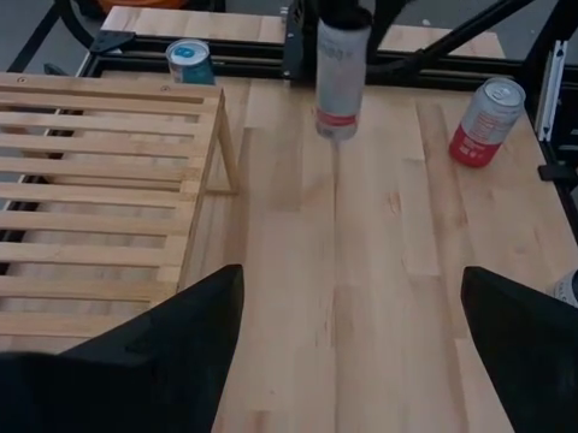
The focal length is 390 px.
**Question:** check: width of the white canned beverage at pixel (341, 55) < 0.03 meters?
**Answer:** no

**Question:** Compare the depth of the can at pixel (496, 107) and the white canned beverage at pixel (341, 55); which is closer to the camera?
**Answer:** white canned beverage

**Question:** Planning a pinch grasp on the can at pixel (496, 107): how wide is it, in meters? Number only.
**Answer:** 0.062

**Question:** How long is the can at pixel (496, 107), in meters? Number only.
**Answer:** 0.125

